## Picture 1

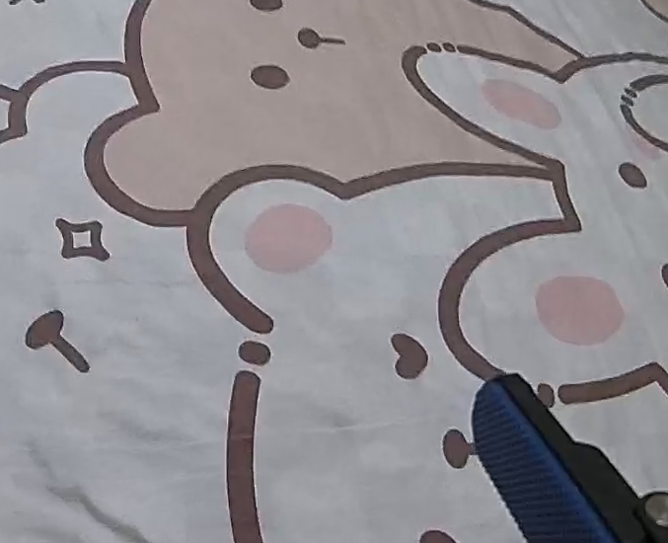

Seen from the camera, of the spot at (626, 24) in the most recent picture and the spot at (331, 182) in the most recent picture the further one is the spot at (626, 24) in the most recent picture.
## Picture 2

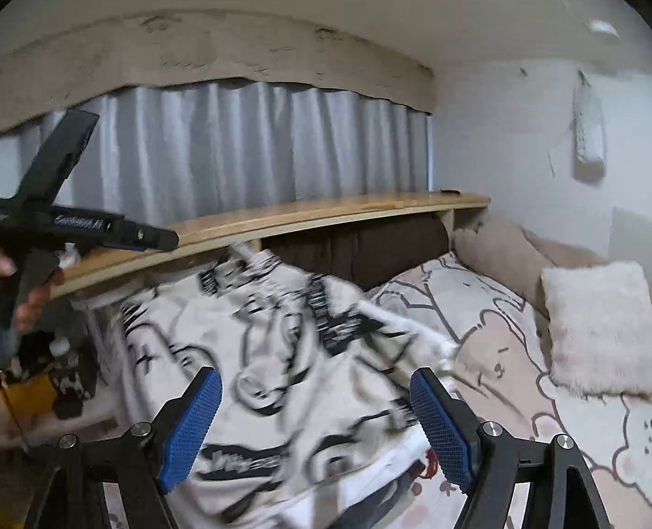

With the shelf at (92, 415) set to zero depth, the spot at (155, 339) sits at -0.159 metres.
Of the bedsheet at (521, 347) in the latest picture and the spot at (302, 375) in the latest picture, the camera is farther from the bedsheet at (521, 347) in the latest picture.
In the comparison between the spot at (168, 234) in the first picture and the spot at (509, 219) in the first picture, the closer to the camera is the spot at (168, 234) in the first picture.
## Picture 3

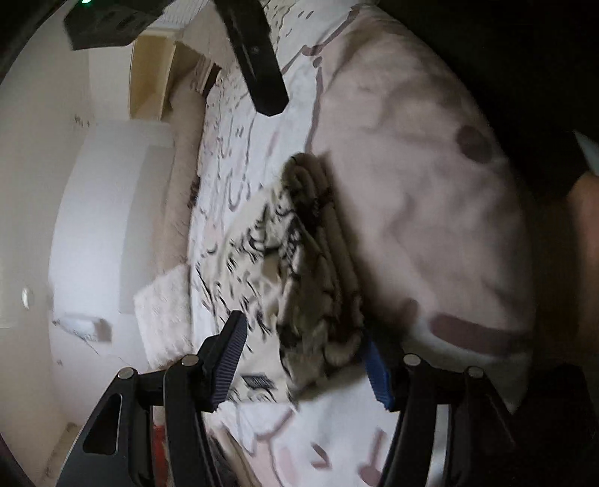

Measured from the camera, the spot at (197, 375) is 0.069 metres away.
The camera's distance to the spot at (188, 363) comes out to 0.071 metres.
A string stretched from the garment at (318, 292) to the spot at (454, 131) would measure 0.095 metres.
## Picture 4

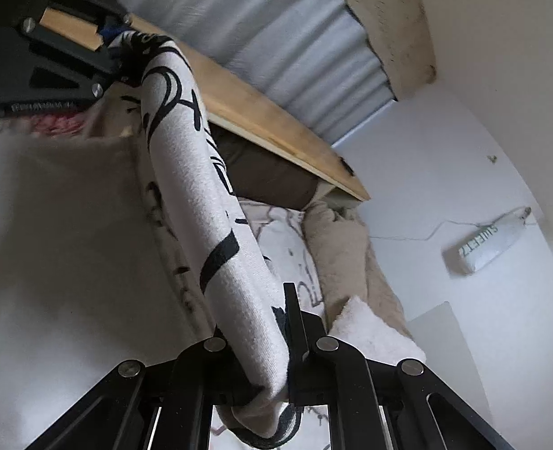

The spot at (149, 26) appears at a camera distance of 0.419 metres.
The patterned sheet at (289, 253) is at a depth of 0.810 metres.
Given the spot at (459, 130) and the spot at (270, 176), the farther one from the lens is the spot at (459, 130).
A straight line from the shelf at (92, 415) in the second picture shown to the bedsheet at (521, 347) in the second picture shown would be 0.972 metres long.
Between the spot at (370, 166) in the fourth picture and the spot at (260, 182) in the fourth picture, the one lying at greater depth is the spot at (370, 166) in the fourth picture.
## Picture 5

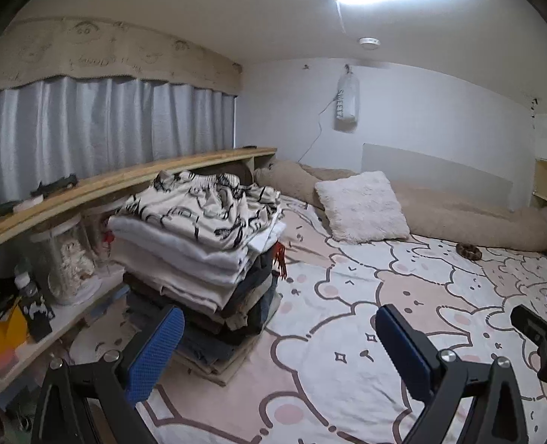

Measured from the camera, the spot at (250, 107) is 1.463 metres away.
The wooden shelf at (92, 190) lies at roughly 0.412 metres from the camera.
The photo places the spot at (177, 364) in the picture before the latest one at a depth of 0.069 metres.
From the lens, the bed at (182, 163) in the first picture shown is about 0.330 metres away.
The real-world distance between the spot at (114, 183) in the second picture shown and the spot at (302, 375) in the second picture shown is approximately 0.686 metres.
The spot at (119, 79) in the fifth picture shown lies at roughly 0.630 metres from the camera.
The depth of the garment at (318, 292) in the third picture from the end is 0.105 metres.
